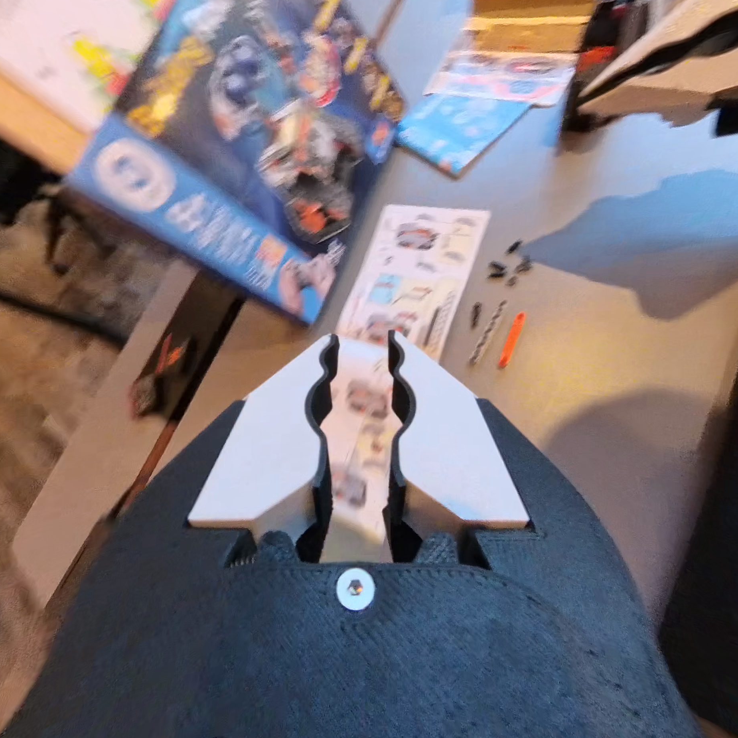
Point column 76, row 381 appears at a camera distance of 1.614 m.
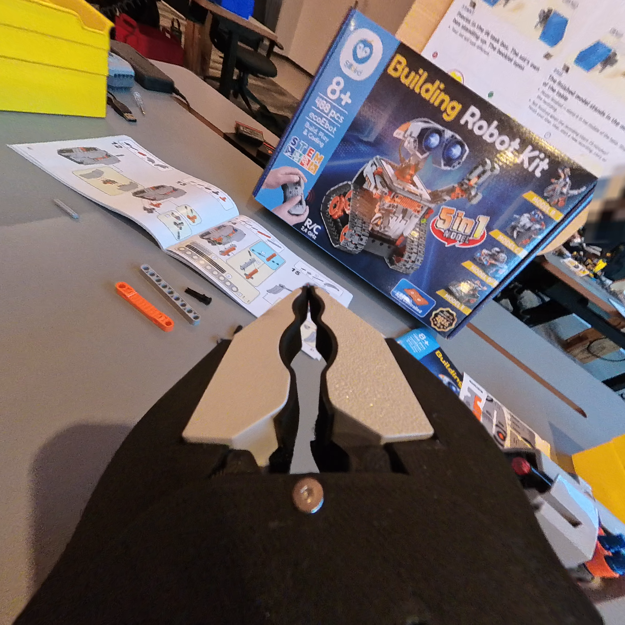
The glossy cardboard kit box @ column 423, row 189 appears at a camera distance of 0.302 m.
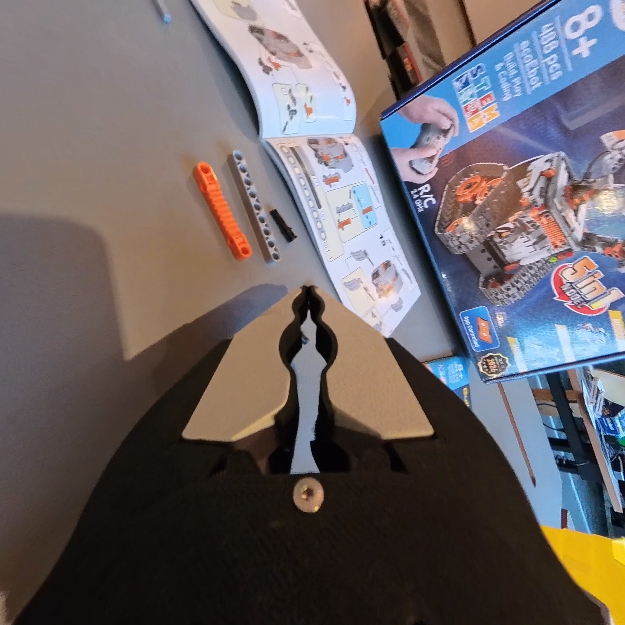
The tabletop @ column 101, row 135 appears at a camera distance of 0.122 m.
